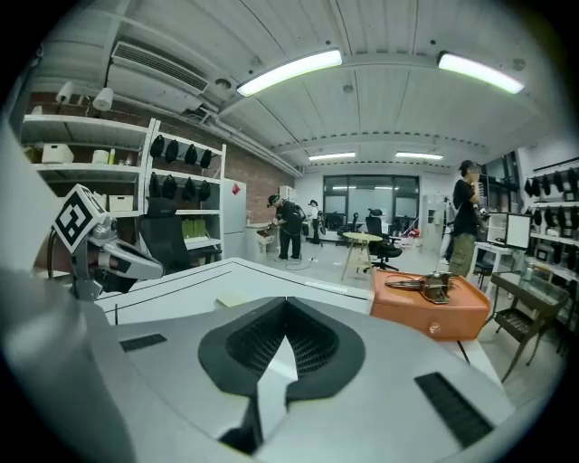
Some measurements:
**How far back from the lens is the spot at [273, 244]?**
The distance from the camera to the spot at [273, 244] is 3.28 metres.

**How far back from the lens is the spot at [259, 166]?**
The distance from the camera to the spot at [259, 166] is 3.36 metres.

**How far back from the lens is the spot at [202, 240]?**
The distance from the camera to the spot at [202, 240] is 1.64 metres.

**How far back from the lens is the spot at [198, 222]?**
The distance from the camera to the spot at [198, 222] is 1.71 metres.

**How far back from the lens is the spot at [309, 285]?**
The distance from the camera to the spot at [309, 285] is 0.38 metres.

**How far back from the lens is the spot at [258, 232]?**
The distance from the camera to the spot at [258, 232] is 2.72 metres.

